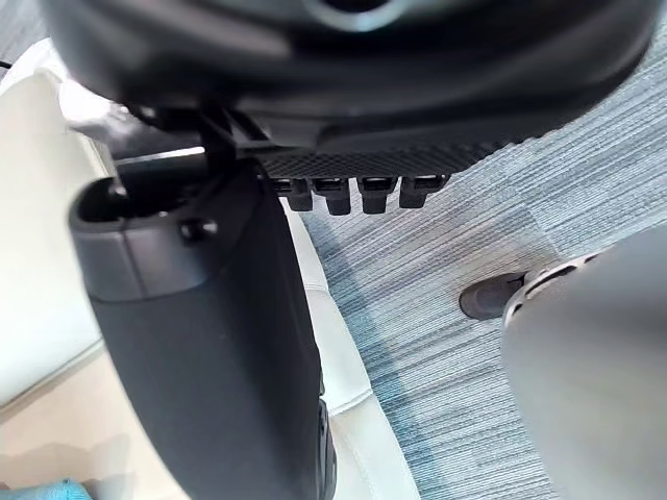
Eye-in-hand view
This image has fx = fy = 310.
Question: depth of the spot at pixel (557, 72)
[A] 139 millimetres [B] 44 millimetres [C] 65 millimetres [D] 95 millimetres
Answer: [B] 44 millimetres

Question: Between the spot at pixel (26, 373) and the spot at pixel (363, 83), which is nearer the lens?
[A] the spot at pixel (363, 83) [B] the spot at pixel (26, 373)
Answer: [A] the spot at pixel (363, 83)

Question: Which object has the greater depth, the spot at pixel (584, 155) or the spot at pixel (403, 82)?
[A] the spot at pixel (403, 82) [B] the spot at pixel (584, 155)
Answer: [B] the spot at pixel (584, 155)

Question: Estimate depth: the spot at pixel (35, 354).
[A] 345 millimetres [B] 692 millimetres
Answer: [A] 345 millimetres

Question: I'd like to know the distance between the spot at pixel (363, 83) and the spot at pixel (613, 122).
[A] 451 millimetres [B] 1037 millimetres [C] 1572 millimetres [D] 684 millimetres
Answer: [D] 684 millimetres

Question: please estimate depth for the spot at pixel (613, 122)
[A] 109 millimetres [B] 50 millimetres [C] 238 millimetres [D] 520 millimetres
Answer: [D] 520 millimetres

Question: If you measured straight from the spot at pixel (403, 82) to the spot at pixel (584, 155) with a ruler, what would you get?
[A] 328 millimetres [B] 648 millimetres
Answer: [B] 648 millimetres

